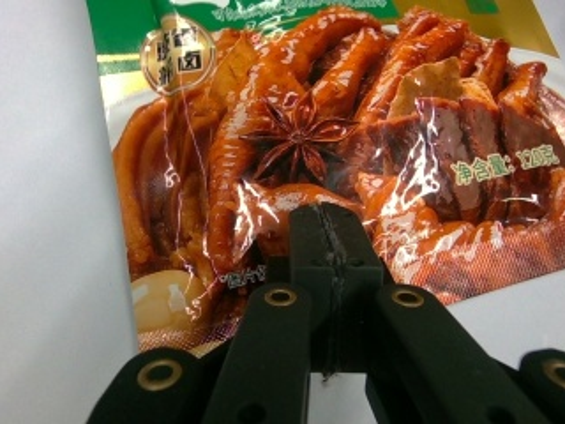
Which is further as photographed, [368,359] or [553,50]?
[553,50]

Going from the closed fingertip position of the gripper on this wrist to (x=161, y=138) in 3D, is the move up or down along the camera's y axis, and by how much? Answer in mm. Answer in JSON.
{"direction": "up", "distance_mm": 31}

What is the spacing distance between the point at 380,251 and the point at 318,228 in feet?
0.120

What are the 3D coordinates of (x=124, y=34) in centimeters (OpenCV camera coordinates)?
(-5.3, -6.0, 12.9)

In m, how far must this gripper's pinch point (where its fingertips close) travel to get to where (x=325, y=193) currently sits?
0.015

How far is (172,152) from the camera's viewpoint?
119 millimetres

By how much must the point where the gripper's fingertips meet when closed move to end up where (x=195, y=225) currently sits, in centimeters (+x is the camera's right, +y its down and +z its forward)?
(-3.7, -0.4, 0.1)

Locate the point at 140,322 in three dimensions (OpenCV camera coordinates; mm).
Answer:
(-39, 30, 105)

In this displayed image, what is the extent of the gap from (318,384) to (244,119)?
0.081 metres

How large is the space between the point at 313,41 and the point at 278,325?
102 millimetres

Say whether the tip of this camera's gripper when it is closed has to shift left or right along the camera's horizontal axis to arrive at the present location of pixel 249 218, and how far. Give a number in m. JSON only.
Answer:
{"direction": "left", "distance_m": 0.020}

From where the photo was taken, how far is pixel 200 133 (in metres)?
0.121

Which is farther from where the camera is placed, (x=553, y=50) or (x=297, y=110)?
(x=553, y=50)

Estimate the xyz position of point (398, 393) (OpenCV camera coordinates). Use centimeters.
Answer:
(2.0, 3.2, 6.6)

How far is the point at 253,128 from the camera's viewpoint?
0.399 feet

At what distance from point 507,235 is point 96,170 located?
13.2 centimetres

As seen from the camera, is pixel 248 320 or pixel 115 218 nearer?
pixel 248 320

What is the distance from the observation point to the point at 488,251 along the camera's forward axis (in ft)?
0.394

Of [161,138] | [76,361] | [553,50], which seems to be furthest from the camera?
[553,50]

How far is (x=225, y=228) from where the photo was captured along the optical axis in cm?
11.4

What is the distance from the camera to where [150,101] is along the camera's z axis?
12.3cm

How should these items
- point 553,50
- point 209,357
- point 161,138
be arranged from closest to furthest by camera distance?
point 209,357 → point 161,138 → point 553,50

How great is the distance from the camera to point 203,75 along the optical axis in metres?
0.125

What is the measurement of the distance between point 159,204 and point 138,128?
2.6cm

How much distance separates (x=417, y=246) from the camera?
0.118m

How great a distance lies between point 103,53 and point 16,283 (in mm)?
76

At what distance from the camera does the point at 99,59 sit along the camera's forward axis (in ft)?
0.414
